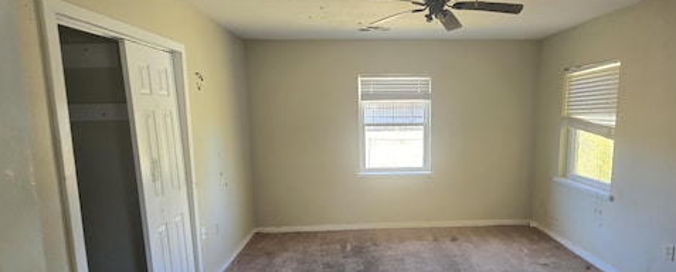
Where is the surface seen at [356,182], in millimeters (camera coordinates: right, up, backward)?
(256, -551, -3789)

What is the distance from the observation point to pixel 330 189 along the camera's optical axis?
3.82 meters

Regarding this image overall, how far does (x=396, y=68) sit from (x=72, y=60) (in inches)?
108

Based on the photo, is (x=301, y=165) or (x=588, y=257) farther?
(x=301, y=165)

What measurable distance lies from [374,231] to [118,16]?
306 cm

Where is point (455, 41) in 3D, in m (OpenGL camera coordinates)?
(1.39, 1.10, -3.48)

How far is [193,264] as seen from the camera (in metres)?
2.64

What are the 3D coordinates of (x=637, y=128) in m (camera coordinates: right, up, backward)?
(2.35, 0.06, -2.17)

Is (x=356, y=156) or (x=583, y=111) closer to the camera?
(x=583, y=111)

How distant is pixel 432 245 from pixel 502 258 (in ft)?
2.26

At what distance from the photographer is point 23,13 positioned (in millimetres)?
1308

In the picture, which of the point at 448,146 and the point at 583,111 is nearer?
the point at 583,111

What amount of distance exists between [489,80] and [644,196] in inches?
72.5

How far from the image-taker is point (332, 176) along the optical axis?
3800mm

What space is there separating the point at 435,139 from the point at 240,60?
2384mm

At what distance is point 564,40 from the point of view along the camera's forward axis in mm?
2921

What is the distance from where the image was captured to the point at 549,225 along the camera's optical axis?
3.33 meters

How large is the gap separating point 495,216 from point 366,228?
161 centimetres

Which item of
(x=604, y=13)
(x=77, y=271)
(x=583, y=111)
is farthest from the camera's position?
(x=583, y=111)

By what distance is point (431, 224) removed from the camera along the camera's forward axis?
3769mm

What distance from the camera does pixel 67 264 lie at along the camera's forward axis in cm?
152

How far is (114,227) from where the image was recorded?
263 centimetres

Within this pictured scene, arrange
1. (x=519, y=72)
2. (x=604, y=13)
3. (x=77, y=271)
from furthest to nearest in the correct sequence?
(x=519, y=72)
(x=604, y=13)
(x=77, y=271)
